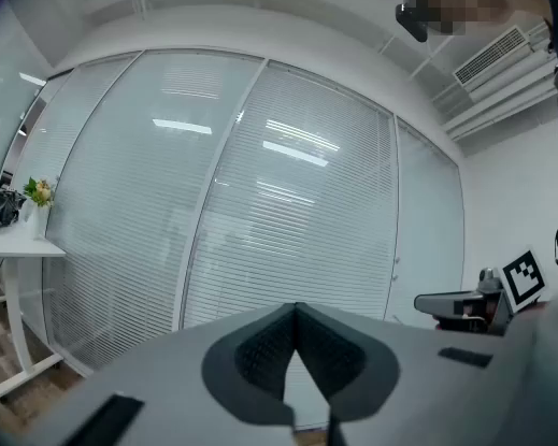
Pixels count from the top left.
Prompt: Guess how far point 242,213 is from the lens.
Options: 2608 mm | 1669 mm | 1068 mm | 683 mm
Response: 683 mm

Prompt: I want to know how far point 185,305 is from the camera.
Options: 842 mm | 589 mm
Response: 589 mm

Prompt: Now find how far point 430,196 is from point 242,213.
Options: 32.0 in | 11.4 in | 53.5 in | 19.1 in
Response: 53.5 in

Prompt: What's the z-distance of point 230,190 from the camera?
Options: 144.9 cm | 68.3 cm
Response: 68.3 cm

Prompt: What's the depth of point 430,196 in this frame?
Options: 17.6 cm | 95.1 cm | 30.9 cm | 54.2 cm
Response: 95.1 cm

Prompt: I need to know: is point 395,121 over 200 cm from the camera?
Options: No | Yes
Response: No

